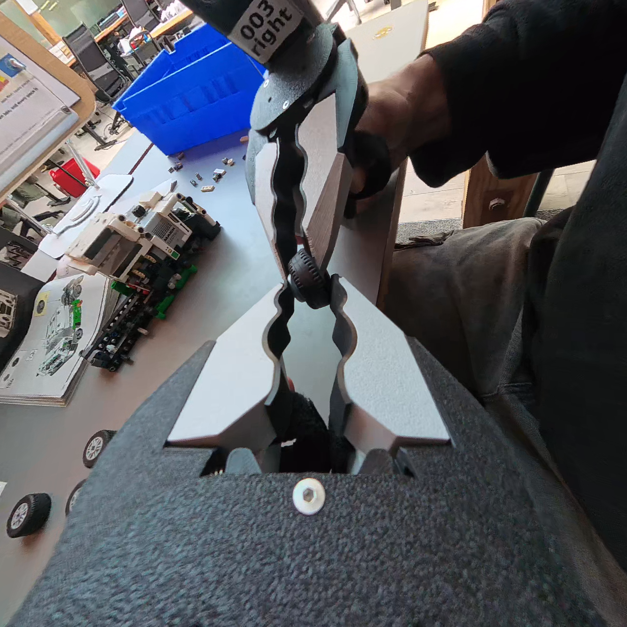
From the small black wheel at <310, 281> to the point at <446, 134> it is 19.0 cm.
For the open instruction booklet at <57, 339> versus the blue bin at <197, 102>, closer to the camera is the open instruction booklet.
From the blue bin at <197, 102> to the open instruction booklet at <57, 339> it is 41.4 cm.
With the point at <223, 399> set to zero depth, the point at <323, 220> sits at 6.4 cm.
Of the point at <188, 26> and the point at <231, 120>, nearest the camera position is the point at <231, 120>.
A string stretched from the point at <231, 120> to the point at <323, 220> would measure 44.3 cm.
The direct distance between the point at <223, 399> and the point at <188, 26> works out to 388.2 cm.
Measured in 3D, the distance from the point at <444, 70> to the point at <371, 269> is 15.3 cm.
